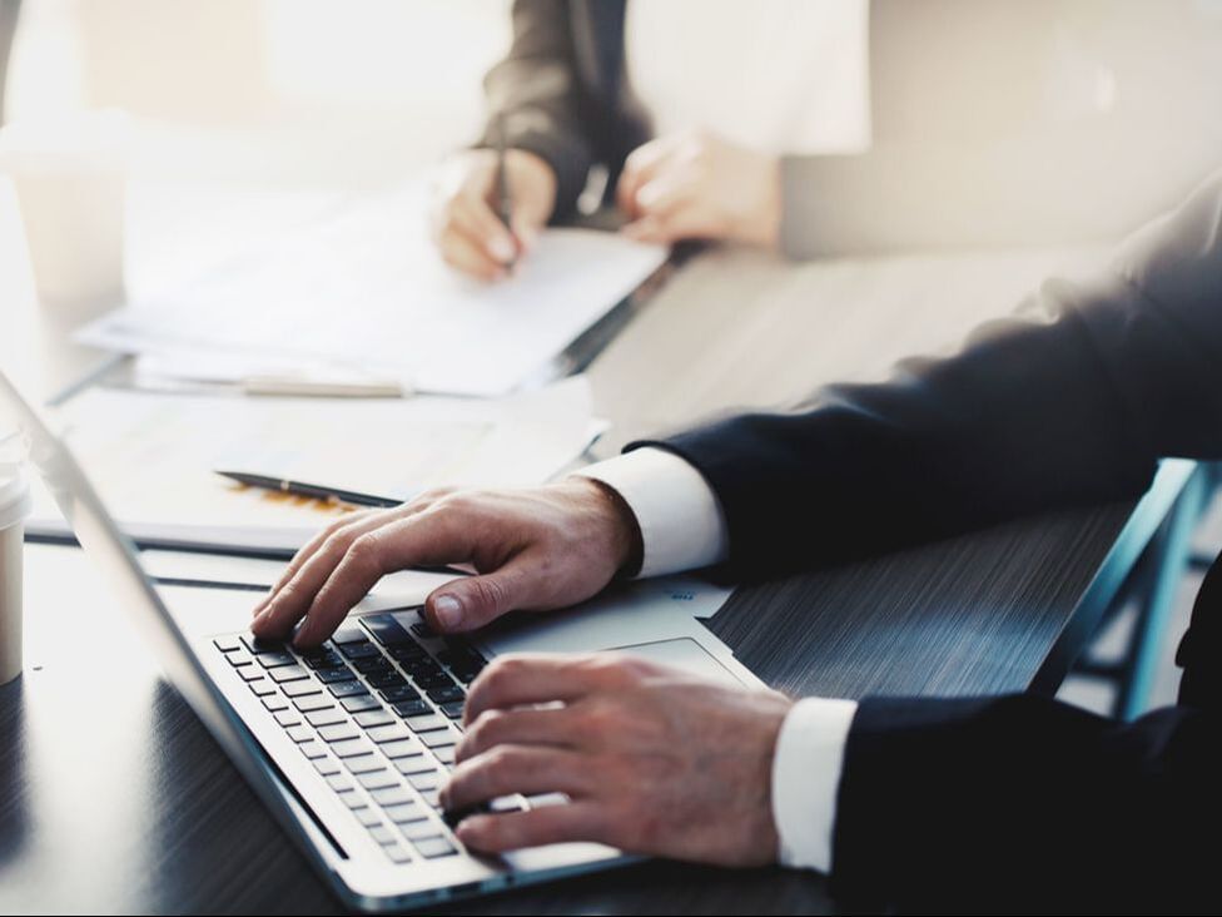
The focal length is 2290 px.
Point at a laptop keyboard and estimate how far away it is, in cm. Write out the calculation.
Position in the image: (371, 720)
Edge pixels: (251, 635), (456, 851)
Apparent span = √((456 − 251)² + (851 − 635)²) = 298 px
Real span ≈ 12.4 cm
Distance = focal length × real span ÷ apparent span = 2290 × 12.4 ÷ 298 = 95.3 cm
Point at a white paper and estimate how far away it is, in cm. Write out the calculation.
Position in the image: (388, 305)
Edge pixels: (78, 335), (659, 264)
Apparent span = √((659 − 78)² + (335 − 264)²) = 585 px
Real span ≈ 37.2 cm
Distance = focal length × real span ÷ apparent span = 2290 × 37.2 ÷ 585 = 145.6 cm
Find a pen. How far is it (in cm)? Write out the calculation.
Position in the image: (308, 489)
Edge pixels: (218, 474), (398, 504)
Apparent span = √((398 − 218)² + (504 − 474)²) = 182 px
Real span ≈ 9.3 cm
Distance = focal length × real span ÷ apparent span = 2290 × 9.3 ÷ 182 = 117.0 cm
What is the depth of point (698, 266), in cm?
154.7
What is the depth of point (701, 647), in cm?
101.2
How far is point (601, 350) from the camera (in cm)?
138.5
